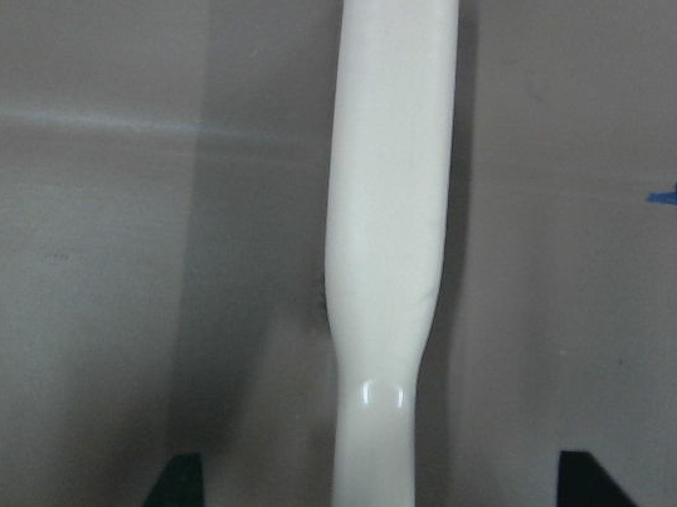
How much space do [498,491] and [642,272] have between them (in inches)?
3.87

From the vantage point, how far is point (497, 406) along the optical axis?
20.8 cm

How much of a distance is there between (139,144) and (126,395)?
8.9 cm

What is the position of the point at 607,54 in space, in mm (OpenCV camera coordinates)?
(107, -80, 234)

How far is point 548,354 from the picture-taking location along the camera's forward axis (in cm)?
21.2

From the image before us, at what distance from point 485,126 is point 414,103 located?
0.057 meters

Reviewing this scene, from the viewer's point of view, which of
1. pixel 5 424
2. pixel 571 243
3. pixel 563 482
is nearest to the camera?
pixel 563 482

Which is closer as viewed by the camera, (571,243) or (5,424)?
(5,424)

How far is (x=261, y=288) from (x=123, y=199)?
5.8 centimetres

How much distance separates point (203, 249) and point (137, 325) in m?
0.034

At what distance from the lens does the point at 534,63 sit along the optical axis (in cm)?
22.9

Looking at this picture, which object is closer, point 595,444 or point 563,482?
point 563,482

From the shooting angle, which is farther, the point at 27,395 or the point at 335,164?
the point at 27,395

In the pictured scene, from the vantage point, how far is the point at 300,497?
201mm

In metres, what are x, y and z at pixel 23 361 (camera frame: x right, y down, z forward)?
(-0.107, 0.037, 0.201)

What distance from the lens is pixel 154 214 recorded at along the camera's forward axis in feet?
0.689

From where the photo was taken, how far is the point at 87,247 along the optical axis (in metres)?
0.207

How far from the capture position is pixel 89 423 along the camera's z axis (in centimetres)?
20.0

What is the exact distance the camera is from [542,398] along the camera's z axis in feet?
0.689

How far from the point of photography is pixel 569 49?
23.2 cm

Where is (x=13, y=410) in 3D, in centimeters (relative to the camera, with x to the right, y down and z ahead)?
(-11.0, 5.3, 19.9)

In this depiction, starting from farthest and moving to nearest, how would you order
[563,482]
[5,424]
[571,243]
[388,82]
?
[571,243], [5,424], [388,82], [563,482]

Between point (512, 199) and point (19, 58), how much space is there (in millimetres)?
187
